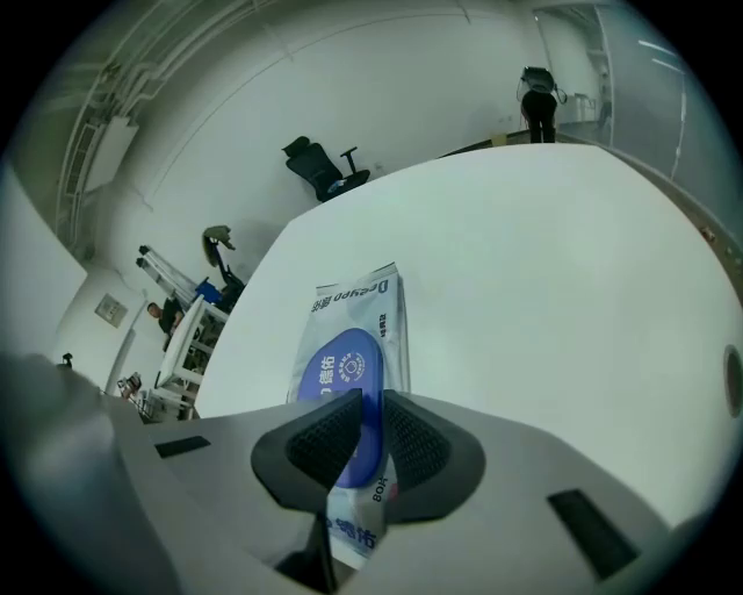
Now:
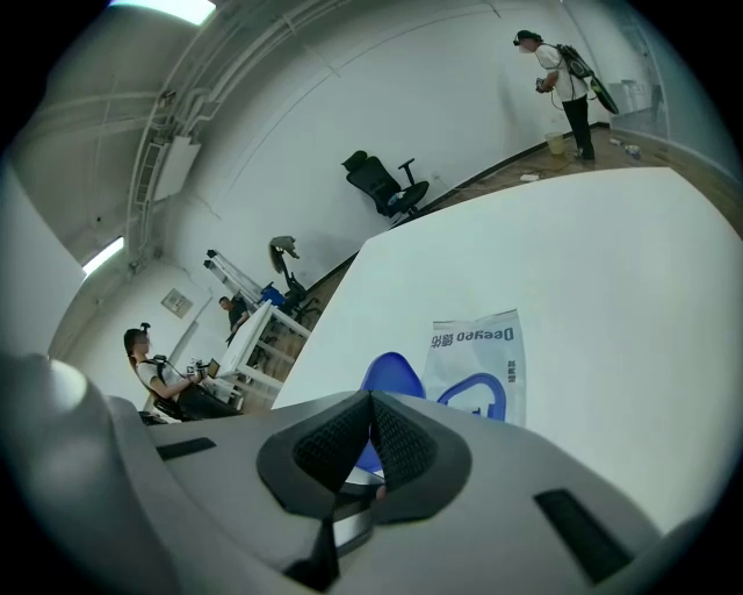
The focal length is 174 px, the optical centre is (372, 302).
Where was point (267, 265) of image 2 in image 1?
[201, 259]
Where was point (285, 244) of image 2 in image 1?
[219, 234]
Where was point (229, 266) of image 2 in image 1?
[162, 263]
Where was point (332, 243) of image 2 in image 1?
[269, 232]
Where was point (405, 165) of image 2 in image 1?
[348, 153]
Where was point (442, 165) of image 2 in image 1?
[387, 156]
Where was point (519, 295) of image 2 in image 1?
[410, 253]
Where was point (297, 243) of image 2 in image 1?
[233, 233]
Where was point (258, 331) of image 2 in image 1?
[191, 330]
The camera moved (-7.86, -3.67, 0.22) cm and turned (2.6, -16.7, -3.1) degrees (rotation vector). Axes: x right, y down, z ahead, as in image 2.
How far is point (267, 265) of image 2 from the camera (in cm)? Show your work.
In image 1: (201, 259)
Lens distortion: too large to triangulate
Estimated depth ~ 263.2 cm
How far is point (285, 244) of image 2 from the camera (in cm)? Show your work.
In image 1: (219, 234)
Lens distortion: too large to triangulate
Estimated depth ~ 189.8 cm
